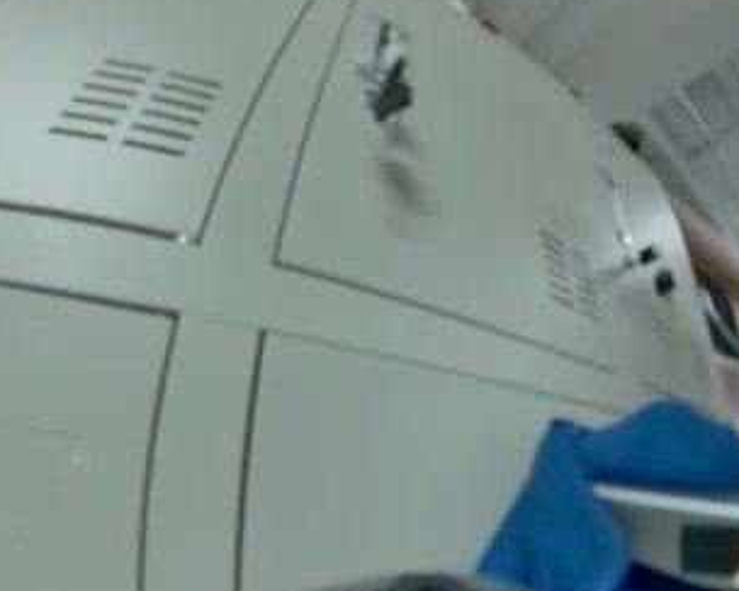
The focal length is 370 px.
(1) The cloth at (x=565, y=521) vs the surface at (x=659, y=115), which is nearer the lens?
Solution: the cloth at (x=565, y=521)
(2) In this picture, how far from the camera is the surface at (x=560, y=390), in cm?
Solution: about 20.3 centimetres
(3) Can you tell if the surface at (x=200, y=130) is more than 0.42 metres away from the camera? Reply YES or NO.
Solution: NO
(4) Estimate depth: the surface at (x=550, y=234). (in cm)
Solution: about 27.3 centimetres
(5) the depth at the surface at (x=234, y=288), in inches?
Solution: about 5.7 inches
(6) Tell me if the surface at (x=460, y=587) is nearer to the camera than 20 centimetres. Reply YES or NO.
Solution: YES
